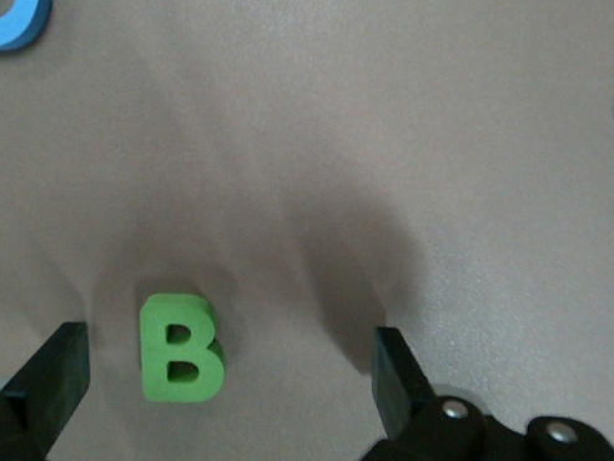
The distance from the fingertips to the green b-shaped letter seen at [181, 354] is 2.7 centimetres.
